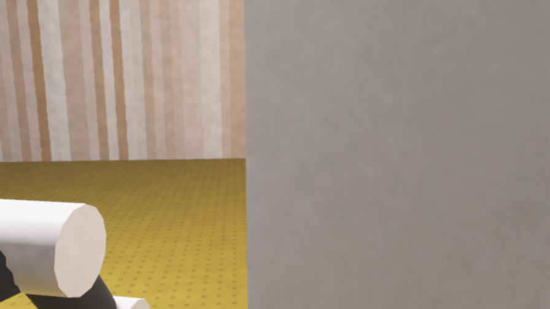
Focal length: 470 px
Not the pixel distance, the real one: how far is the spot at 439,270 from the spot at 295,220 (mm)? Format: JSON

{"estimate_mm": 92}

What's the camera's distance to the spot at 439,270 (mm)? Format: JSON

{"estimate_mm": 233}

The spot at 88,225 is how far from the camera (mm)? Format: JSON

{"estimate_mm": 564}

